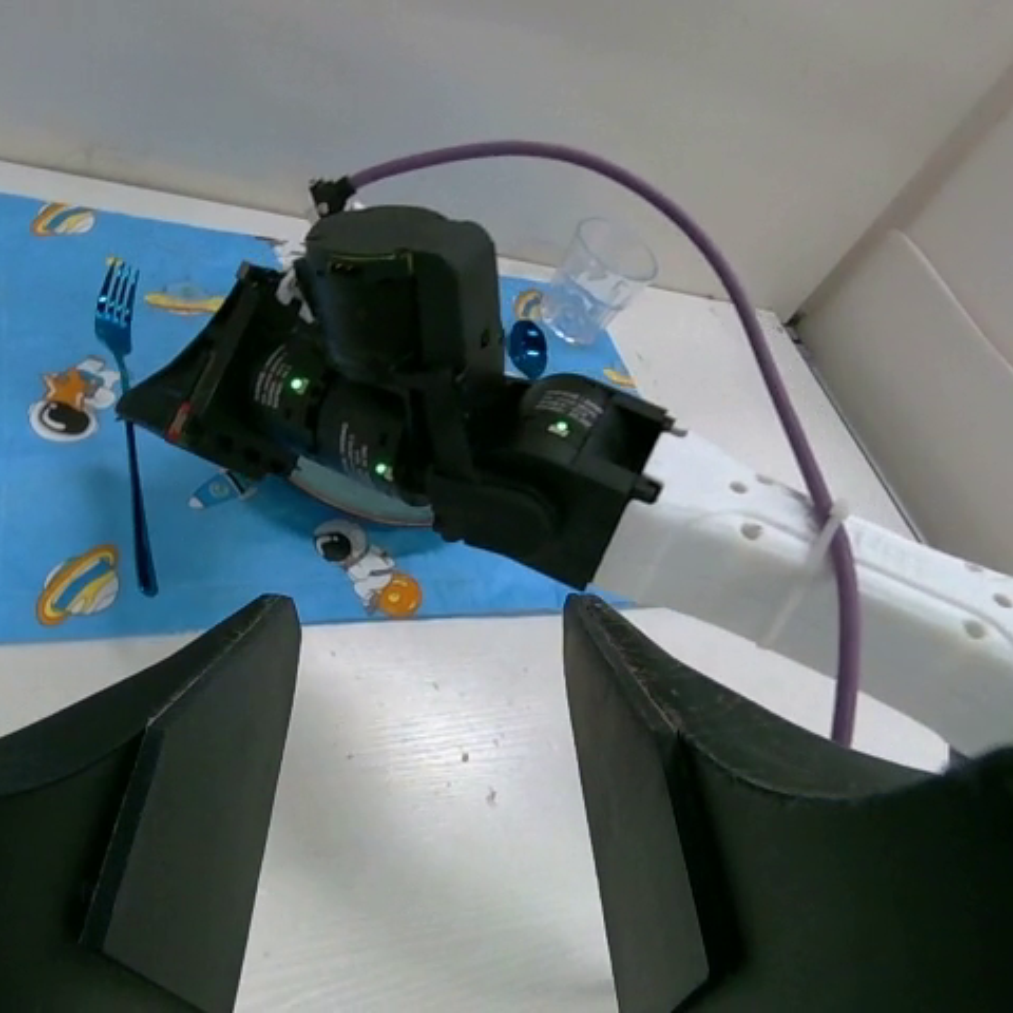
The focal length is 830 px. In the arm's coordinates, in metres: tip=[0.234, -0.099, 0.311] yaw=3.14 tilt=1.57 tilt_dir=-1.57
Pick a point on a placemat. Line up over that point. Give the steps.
Placemat: at (36, 522)
Where the gripper would land: (182, 949)
Offset right in the picture ≈ -0.120 m
Offset up in the picture ≈ 0.205 m
Picture right, in the arm's axes = (cos(yaw), sin(yaw)) = (cos(3.14), sin(3.14)) = (-1.000, 0.002)
Picture up, in the arm's axes = (-sin(yaw), cos(yaw)) = (-0.002, -1.000)
Move = offset right × picture right + offset up × picture up = -0.120 × (-1.000, 0.002) + 0.205 × (-0.002, -1.000) = (0.120, -0.205) m
New position = tip + move = (0.234, -0.099) + (0.120, -0.205) = (0.354, -0.304) m
Distance to move = √(0.120² + (-0.205)²) = 0.238 m
Lined up before moving (within 0.02 m)? 0.238 ≥ 0.02, so no
